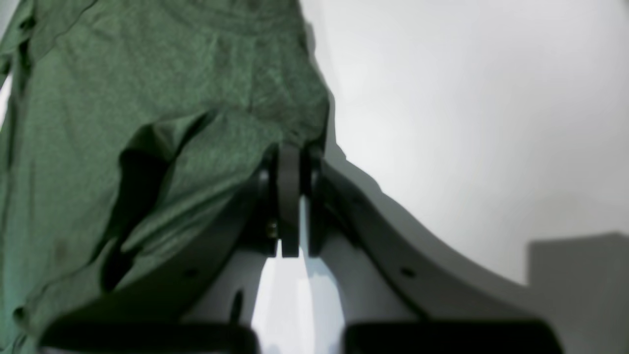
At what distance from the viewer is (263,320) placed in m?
0.145

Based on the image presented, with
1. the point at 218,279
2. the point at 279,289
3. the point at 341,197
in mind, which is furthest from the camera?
the point at 279,289

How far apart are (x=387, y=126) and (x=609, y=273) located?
0.303ft

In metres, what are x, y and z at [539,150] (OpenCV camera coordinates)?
(0.082, -0.010, 0.098)

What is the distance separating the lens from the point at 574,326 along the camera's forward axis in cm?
8.9

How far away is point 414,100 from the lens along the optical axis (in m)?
0.121

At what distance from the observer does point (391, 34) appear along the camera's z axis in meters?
0.128

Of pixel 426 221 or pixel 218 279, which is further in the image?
pixel 426 221

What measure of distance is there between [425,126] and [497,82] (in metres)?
0.030

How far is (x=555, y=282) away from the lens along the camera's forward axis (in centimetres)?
9.3

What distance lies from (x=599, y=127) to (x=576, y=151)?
10 millimetres

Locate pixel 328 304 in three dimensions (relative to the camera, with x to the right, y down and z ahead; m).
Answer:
(0.007, 0.061, 0.130)

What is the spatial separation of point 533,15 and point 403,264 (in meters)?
0.113

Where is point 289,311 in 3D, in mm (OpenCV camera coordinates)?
(-13, 69, 138)

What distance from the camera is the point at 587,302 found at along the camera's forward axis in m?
0.088

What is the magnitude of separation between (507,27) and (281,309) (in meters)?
0.163

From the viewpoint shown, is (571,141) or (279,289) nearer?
(571,141)

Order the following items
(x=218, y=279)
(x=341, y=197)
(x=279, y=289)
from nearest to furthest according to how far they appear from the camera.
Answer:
(x=218, y=279), (x=341, y=197), (x=279, y=289)

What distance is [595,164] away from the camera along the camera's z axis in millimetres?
90

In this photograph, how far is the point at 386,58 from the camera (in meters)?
0.128

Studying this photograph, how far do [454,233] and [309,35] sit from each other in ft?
0.401

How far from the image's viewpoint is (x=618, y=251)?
8.6cm

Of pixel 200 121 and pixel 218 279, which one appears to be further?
pixel 200 121
